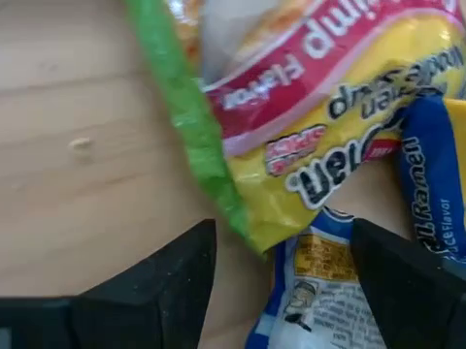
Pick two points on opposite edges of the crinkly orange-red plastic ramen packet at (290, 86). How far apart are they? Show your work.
Real size ≈ 10.6 cm
Edge pixels: (180, 131), (461, 17)
Size in the image = √((461 − 180)² + (131 − 17)²) = 303 px
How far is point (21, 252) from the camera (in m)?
0.10
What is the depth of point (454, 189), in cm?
11.5
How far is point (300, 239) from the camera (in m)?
0.11
